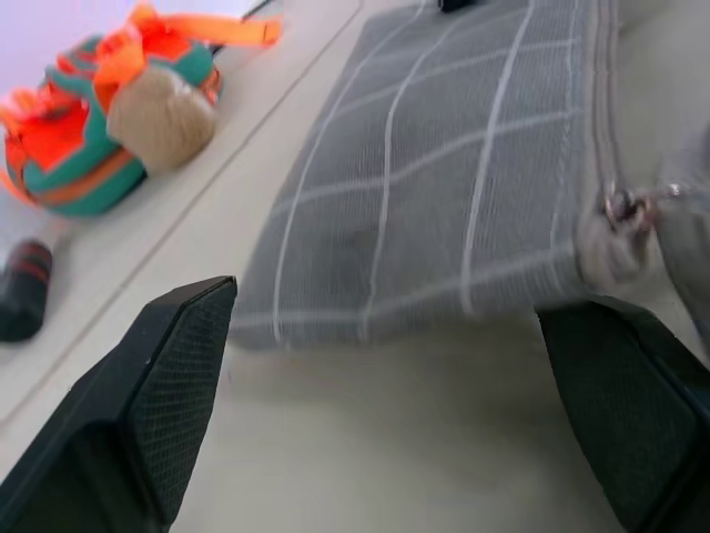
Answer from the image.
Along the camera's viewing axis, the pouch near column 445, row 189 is 98 mm out.
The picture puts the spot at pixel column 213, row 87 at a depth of 389 mm.
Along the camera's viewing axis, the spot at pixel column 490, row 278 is 74 mm out.
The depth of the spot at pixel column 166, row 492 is 64 mm.
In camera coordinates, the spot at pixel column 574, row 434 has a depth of 81 mm.
